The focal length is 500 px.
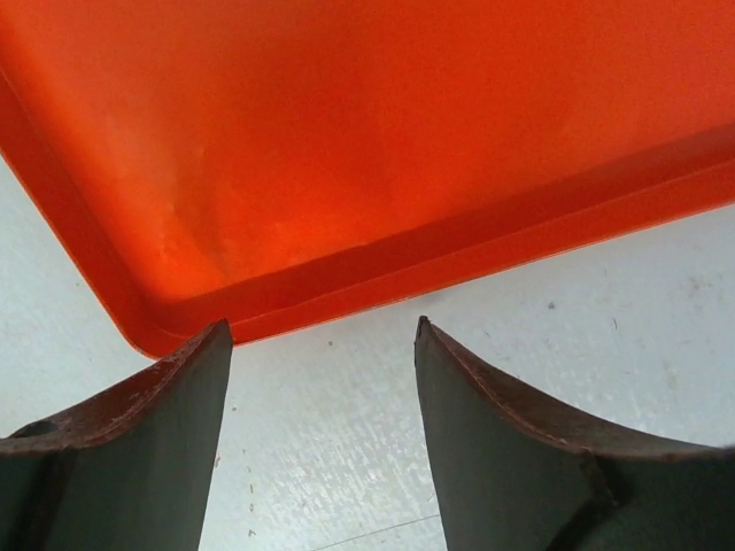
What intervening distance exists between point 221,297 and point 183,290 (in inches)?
0.53

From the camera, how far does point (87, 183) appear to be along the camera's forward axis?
0.152 metres

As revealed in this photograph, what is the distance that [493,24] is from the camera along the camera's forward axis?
126 millimetres

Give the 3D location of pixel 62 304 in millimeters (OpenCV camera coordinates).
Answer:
(-112, 11, 173)

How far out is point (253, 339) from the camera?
0.161 m

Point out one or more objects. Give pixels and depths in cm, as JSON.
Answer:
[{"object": "orange tray", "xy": [411, 138], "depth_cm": 13.9}]

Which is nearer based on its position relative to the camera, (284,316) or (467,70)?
(467,70)

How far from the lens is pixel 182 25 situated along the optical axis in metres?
0.131

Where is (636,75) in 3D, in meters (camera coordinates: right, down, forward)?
(0.067, -0.050, 0.129)

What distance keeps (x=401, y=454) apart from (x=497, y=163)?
110mm

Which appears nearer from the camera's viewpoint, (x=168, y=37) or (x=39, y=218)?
(x=168, y=37)

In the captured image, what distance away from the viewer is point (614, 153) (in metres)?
0.136

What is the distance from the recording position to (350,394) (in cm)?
17.6

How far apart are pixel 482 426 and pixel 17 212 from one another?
164 millimetres

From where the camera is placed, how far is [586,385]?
0.166m

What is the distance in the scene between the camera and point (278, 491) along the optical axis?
0.199 m

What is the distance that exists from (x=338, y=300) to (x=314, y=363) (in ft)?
0.094

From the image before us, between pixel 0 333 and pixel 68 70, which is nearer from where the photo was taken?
pixel 68 70
